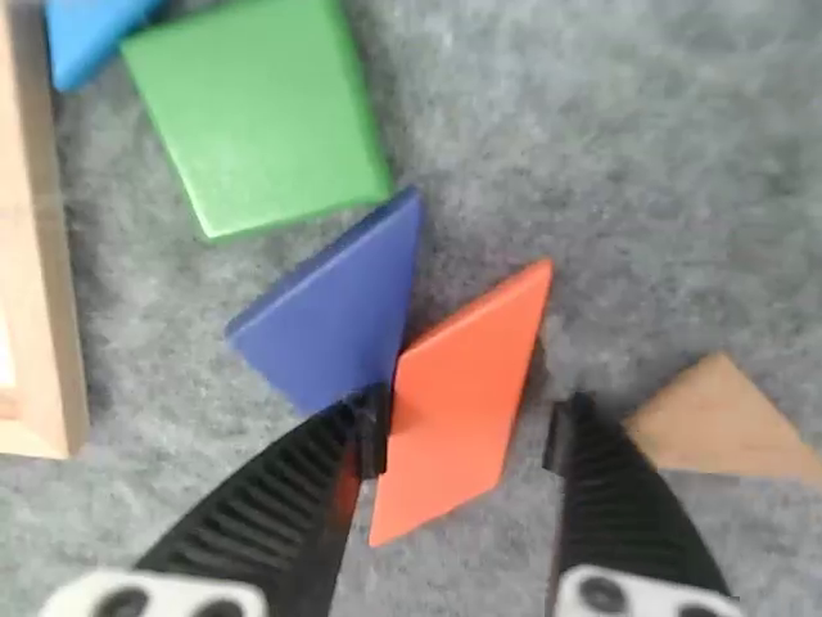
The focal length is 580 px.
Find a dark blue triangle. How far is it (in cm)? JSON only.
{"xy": [337, 310], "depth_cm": 11.3}
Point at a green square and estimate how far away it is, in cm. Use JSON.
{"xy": [263, 116], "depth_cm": 9.8}
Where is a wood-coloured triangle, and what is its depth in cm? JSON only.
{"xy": [713, 426], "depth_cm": 12.1}
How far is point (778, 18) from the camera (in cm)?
9.1
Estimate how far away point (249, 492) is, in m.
0.093
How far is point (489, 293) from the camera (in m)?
0.112
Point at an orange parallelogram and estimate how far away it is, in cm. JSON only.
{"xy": [456, 387], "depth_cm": 11.8}
